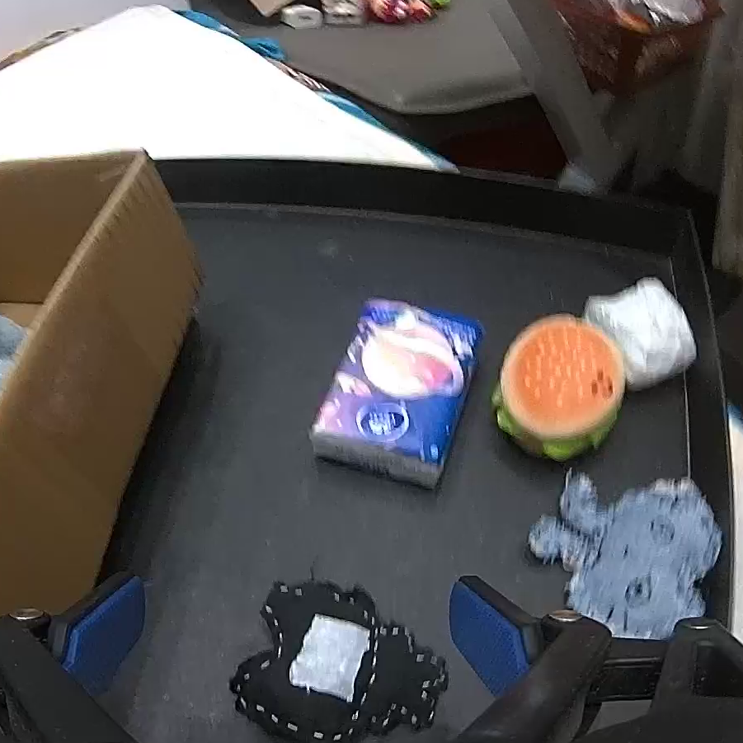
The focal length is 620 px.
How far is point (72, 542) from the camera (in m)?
0.20
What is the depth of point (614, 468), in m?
0.23
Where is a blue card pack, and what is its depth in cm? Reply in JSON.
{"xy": [391, 410], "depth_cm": 23.5}
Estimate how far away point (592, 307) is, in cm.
24.6
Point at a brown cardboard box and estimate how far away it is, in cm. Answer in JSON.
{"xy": [42, 232], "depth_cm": 27.5}
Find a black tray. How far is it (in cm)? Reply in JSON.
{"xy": [230, 507], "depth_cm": 24.7}
